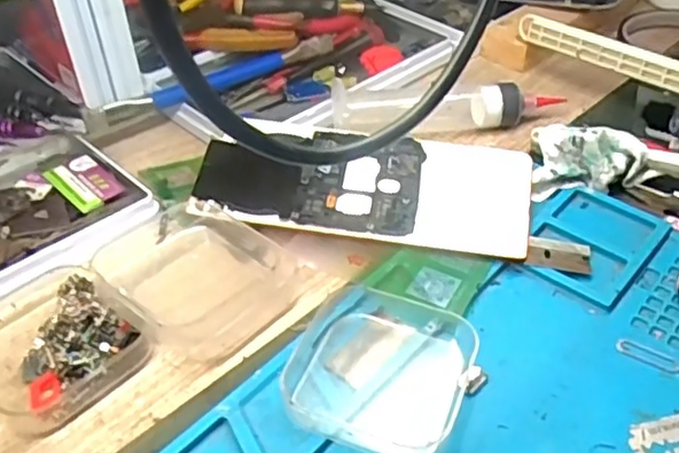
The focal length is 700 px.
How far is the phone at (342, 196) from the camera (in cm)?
34.1
